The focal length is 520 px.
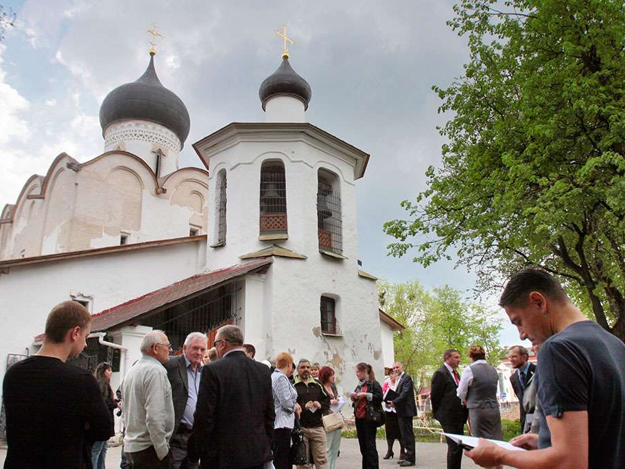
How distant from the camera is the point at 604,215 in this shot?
13215 millimetres

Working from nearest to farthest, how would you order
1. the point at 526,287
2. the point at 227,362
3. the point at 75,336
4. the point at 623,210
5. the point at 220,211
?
the point at 526,287 < the point at 75,336 < the point at 227,362 < the point at 623,210 < the point at 220,211

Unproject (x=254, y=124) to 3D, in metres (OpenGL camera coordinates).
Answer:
(-1.94, 3.65, -17.42)

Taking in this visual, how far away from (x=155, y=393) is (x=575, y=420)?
11.2ft

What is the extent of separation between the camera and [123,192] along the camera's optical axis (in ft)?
74.8

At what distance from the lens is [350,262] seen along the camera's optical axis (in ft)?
57.6

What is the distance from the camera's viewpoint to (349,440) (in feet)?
43.6

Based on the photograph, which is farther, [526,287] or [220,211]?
[220,211]

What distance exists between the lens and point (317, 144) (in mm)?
17890

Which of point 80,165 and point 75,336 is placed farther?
point 80,165

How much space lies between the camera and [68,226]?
2067 centimetres

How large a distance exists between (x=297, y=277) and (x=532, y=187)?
23.1 ft

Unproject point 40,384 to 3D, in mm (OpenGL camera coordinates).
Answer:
(-1425, -784, -2751)

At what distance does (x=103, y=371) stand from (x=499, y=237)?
1122cm

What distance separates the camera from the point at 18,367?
9.26 ft

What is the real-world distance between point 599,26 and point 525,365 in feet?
34.8

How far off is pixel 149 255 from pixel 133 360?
573cm

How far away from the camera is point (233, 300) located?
1536 cm

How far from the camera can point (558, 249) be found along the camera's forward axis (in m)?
15.4

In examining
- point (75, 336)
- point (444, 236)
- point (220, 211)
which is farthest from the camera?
point (220, 211)

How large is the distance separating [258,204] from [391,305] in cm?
2791

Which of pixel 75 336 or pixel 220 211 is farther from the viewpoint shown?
pixel 220 211

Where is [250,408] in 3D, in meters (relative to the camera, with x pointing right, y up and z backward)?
(-0.48, -1.33, -4.00)
